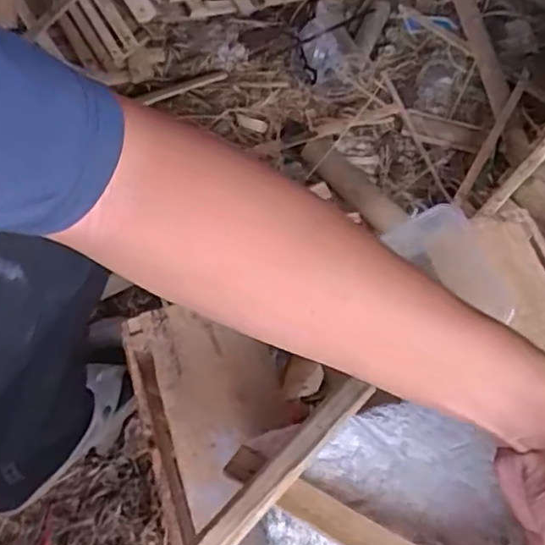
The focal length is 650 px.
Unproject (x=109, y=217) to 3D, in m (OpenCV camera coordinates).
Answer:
(-0.075, -0.026, 0.289)

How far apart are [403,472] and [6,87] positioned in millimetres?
301

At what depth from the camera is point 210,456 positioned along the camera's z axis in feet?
1.582

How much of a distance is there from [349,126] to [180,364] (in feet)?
1.964

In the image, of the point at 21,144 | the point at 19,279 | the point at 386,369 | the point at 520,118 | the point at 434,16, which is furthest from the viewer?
the point at 434,16

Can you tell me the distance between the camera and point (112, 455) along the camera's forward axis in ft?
2.582

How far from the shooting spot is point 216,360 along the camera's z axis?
0.510 metres

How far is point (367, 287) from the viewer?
301 mm

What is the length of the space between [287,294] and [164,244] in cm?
6.1

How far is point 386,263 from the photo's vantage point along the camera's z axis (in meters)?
0.304

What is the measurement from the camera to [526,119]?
1.029 m

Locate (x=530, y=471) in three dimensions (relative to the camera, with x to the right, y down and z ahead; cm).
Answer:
(12.0, 9.3, 31.9)

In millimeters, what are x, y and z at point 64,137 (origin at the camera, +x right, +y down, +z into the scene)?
(-87, -57, 262)

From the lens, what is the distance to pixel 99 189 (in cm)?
27.9

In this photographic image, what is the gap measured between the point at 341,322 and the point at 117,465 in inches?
22.30

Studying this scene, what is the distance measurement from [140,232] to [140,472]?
560mm

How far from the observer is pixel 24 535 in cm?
75.2

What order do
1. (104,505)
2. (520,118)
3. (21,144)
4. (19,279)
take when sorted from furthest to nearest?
(520,118) → (104,505) → (19,279) → (21,144)

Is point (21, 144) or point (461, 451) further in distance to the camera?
point (461, 451)

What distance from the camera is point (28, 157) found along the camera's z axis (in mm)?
254

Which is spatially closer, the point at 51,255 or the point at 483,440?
the point at 483,440

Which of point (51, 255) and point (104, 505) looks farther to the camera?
point (104, 505)

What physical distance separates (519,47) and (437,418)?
895 mm
